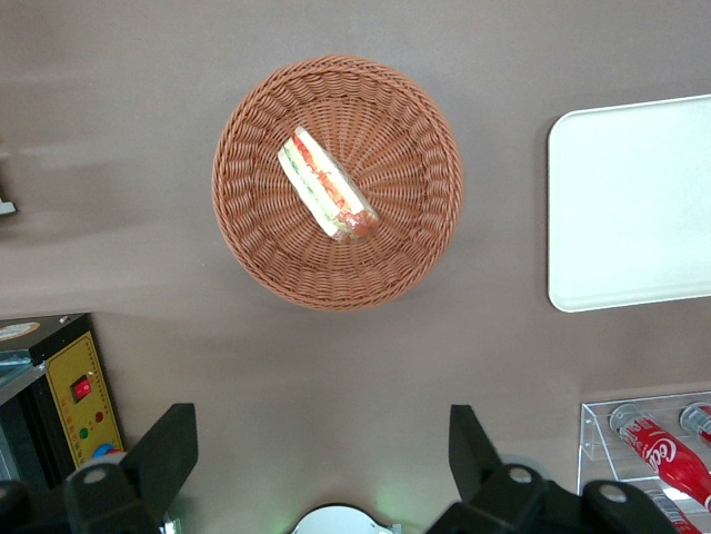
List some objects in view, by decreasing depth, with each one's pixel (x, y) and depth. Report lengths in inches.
clear plastic bin: [602, 454]; 26.4 in
white tray: [630, 186]; 22.0 in
white round object: [7, 333]; 21.2 in
red cola bottle: [676, 464]; 20.8 in
brown wicker basket: [387, 132]; 20.6 in
black and yellow machine: [57, 413]; 20.5 in
wrapped sandwich: [337, 205]; 17.4 in

